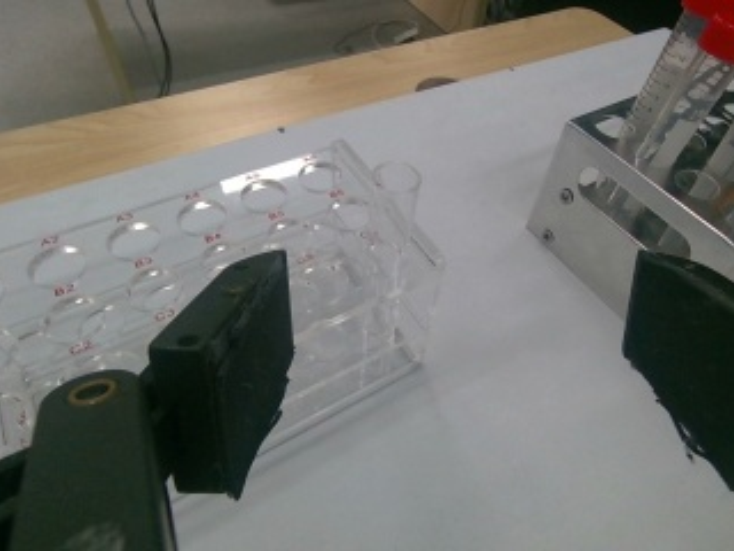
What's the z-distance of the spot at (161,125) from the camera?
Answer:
Approximately 14.7 in.
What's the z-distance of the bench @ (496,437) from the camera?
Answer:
Approximately 8.2 in.
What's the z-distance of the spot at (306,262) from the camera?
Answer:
Approximately 6.9 in.
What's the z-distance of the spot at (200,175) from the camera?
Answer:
Approximately 12.1 in.
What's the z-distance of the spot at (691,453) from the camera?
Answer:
Approximately 8.0 in.
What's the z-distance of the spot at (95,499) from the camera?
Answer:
Approximately 1.9 in.
